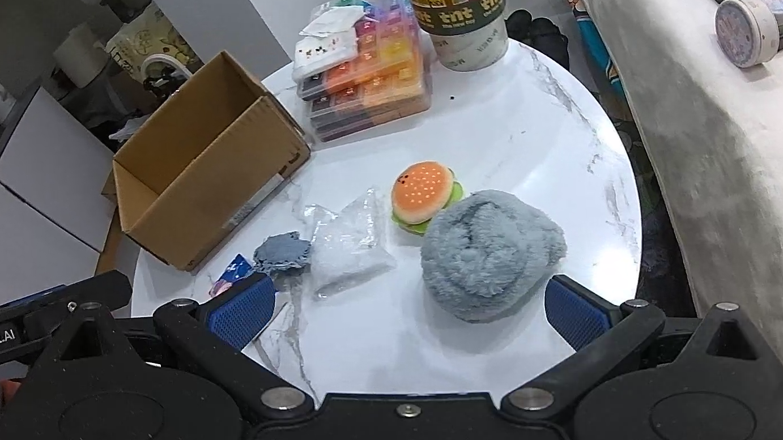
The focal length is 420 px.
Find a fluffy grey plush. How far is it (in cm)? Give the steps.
Pixel: (489, 247)
Endpoints: (432, 295), (536, 209)
Size in pixels = sqrt((536 - 432)^2 + (295 - 209)^2) = 135 px
Physical size: about 9.0 cm
Distance = focal length * physical size / size in pixels = 420 * 9.0 / 135 = 28.0 cm
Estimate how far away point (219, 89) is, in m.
0.490
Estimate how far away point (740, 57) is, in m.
0.592
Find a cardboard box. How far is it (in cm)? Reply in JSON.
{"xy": [215, 150], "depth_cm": 36.7}
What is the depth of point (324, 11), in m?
0.519
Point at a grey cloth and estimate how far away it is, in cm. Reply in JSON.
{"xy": [281, 252], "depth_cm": 36.3}
